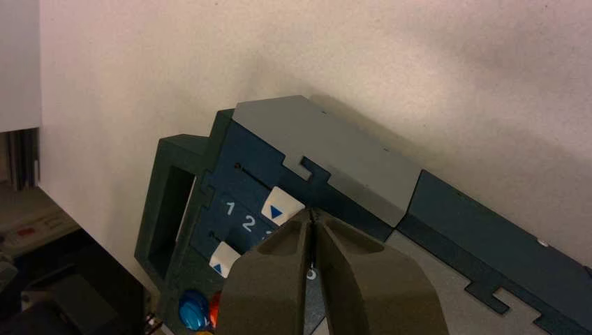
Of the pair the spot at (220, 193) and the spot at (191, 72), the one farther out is the spot at (191, 72).
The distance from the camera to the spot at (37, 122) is 42.9 cm.
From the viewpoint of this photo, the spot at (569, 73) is 15.6 cm away.
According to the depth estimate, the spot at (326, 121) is 18.8 cm from the camera.
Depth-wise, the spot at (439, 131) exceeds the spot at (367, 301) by 12.3 cm.
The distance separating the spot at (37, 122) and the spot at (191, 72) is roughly 31.7 cm.
